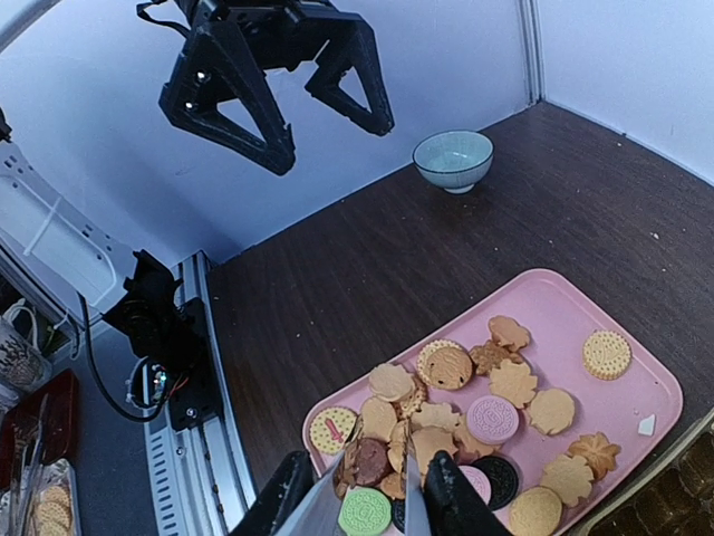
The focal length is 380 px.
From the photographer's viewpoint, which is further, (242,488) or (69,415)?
(69,415)

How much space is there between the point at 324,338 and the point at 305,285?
0.092m

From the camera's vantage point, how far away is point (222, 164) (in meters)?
0.539

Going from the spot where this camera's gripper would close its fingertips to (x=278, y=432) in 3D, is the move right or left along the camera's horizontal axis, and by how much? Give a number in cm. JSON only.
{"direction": "left", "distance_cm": 8.6}

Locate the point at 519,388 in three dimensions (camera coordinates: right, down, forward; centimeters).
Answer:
(13.3, 10.4, 29.2)

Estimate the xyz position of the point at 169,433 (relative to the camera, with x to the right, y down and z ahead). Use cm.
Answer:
(-22.6, 19.6, 37.2)

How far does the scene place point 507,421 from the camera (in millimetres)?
275

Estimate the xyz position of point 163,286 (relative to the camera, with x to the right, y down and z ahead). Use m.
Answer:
(-0.214, 0.023, 0.369)

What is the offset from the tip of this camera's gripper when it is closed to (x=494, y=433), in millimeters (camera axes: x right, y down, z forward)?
(104, 80, 177)

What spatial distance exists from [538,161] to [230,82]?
50.0 centimetres

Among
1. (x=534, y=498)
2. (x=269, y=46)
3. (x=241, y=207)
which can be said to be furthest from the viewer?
(x=241, y=207)

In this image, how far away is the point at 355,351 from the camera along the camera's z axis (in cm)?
39.1

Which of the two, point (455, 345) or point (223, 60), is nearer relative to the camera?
point (223, 60)

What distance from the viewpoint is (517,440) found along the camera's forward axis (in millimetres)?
276

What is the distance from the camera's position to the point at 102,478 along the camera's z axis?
1.121ft

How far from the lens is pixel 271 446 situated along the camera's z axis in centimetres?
33.8

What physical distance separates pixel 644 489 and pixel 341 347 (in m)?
0.315

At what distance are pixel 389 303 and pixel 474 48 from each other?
0.486m

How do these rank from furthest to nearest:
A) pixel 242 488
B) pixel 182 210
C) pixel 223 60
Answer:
pixel 182 210, pixel 242 488, pixel 223 60

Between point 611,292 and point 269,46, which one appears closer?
point 269,46

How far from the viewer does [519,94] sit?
0.674 metres

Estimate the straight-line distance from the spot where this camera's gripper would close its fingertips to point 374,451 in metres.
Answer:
0.222

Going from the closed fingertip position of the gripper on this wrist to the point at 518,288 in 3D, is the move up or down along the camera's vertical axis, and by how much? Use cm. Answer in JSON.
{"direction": "up", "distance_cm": 3.0}

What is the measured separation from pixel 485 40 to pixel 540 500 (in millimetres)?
687

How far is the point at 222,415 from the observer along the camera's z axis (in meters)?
0.377

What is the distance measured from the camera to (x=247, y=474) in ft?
1.059

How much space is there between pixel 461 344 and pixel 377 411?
105mm
